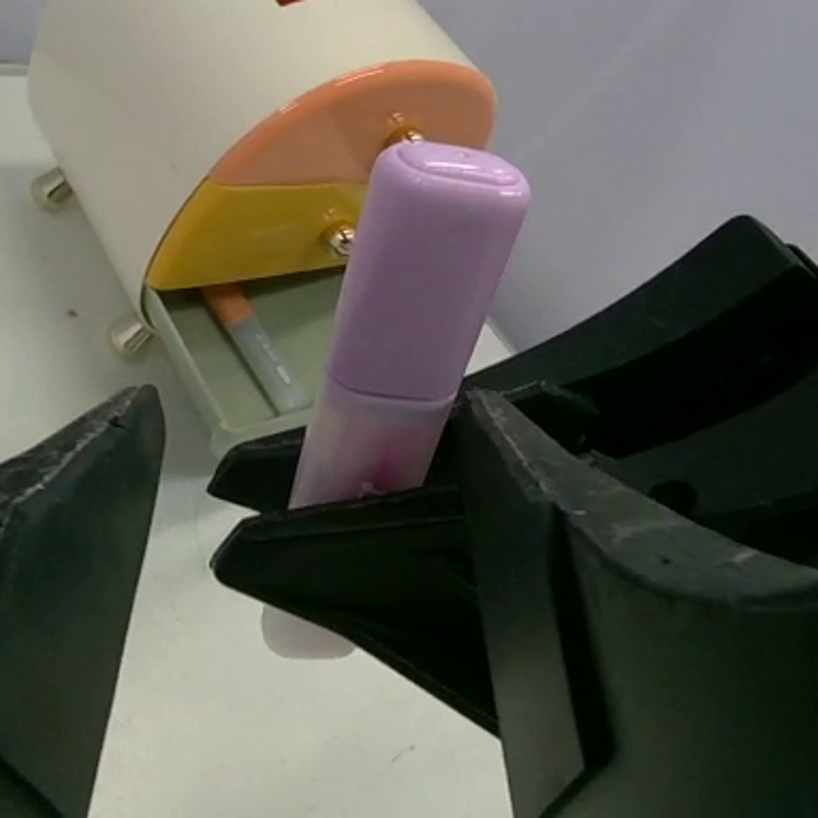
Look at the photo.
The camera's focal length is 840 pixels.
Before I pick it up, is the pink marker at (447, 203) wider than 1cm? Return a boolean.
Answer: True
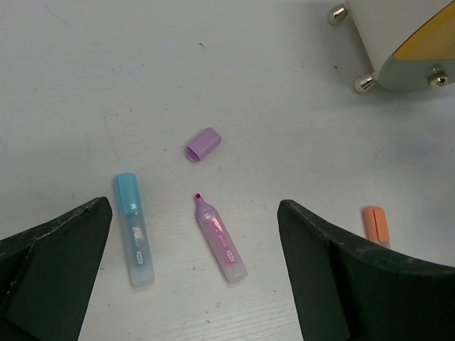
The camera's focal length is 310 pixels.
Before I pick it up, is the blue marker at (137, 249) wider than 5.5cm? Return a boolean.
Answer: False
